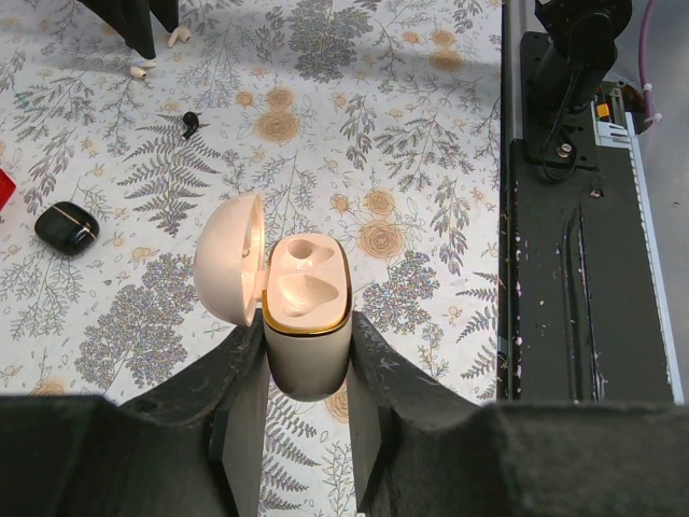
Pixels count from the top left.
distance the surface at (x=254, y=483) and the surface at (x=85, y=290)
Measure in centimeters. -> 35.0 cm
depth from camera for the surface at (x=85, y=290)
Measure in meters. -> 0.390 m
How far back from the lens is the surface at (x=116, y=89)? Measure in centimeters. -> 50.4 cm
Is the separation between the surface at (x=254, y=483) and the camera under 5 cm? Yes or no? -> No
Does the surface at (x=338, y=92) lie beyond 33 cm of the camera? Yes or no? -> Yes
